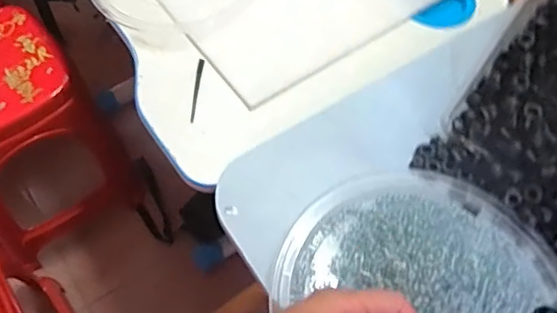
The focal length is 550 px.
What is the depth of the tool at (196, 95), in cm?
65.2
